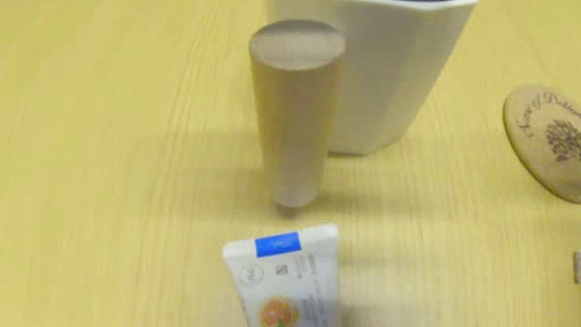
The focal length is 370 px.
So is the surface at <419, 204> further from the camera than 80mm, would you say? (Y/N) Y
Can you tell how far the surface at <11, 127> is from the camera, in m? It's about 0.216m away.
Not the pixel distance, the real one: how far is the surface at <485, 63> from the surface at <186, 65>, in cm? roughly 20.9cm
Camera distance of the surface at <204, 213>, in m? I'd estimate 0.169m.
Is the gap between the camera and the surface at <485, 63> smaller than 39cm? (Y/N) Y
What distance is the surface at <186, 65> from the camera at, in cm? The camera is 23.0cm from the surface at <186, 65>.
